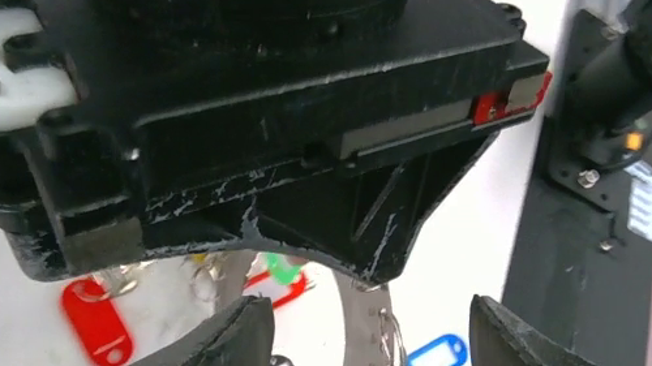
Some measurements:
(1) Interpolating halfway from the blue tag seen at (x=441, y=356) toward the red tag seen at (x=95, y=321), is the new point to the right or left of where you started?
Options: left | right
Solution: left
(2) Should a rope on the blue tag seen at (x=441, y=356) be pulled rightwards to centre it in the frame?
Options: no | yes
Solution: no
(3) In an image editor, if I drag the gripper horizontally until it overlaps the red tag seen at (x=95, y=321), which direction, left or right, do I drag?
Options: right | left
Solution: left
